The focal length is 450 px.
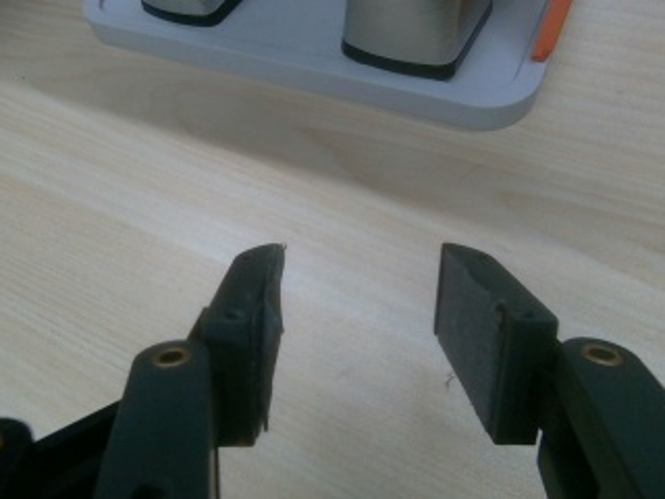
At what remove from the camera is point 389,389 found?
140mm

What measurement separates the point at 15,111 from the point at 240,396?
0.231m

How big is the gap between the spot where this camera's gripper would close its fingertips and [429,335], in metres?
0.048

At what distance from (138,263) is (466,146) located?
136 mm

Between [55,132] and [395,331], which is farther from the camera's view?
[55,132]

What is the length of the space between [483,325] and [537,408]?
0.016 meters

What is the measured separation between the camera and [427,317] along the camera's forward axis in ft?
0.491

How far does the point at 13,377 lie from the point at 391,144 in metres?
0.166

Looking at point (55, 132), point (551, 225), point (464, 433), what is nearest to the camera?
point (464, 433)

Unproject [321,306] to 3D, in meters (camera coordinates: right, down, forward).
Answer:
(-0.004, 0.020, 0.155)

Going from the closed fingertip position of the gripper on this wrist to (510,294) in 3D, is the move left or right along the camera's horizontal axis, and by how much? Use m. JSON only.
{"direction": "right", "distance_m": 0.025}

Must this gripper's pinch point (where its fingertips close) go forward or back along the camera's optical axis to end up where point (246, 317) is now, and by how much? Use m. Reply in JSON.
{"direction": "back", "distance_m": 0.039}

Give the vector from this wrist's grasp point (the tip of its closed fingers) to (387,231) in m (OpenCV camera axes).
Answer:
(0.015, -0.013, 0.053)

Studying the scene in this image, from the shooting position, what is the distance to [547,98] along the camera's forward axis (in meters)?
0.185

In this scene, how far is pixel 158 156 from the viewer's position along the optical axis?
7.72 inches

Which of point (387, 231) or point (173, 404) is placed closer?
point (173, 404)

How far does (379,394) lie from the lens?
0.460 feet

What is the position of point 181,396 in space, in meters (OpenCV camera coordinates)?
(-0.020, 0.020, 0.060)

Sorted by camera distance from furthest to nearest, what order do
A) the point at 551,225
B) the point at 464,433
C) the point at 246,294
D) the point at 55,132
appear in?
1. the point at 55,132
2. the point at 551,225
3. the point at 464,433
4. the point at 246,294

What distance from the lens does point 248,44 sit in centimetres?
20.6

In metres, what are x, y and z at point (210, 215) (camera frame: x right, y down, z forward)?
(-0.048, -0.014, 0.178)

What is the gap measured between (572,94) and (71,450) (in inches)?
8.01

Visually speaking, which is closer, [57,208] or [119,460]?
[119,460]

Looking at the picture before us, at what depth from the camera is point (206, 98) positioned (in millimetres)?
209

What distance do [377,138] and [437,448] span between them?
0.117 meters

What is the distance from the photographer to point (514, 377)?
7.3 cm

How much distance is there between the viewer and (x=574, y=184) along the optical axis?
166mm
